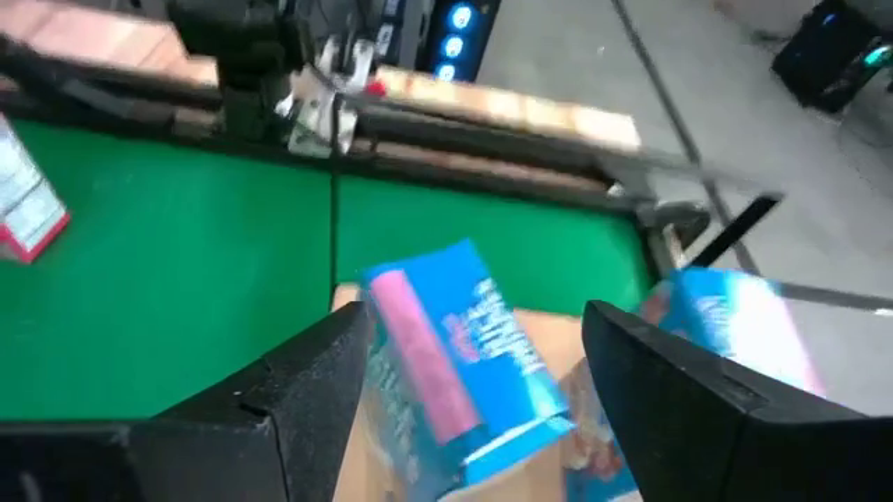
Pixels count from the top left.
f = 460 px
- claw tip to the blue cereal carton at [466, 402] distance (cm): 3
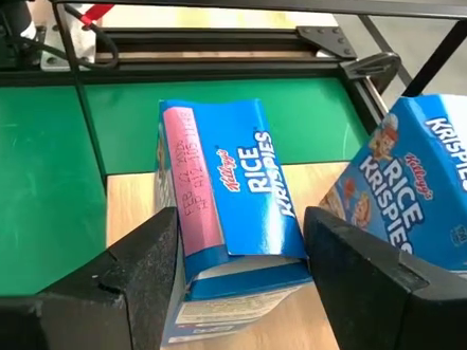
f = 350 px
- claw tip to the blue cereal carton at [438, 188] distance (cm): 8
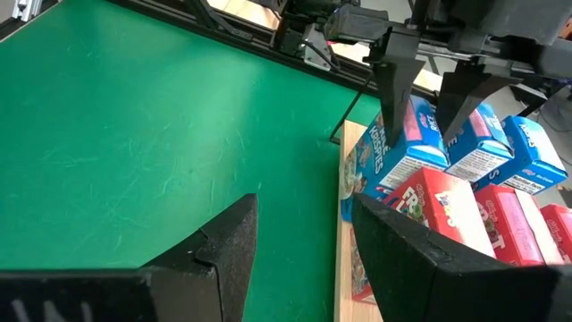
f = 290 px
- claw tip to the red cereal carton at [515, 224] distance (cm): 19
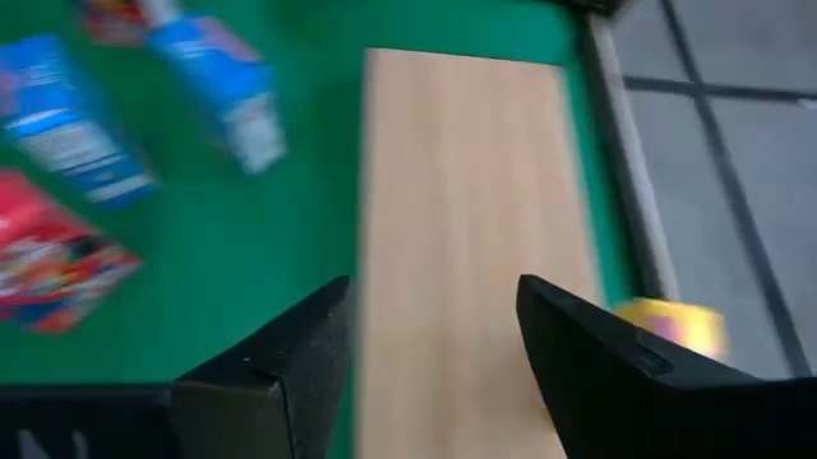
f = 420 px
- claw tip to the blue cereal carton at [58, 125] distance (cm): 29
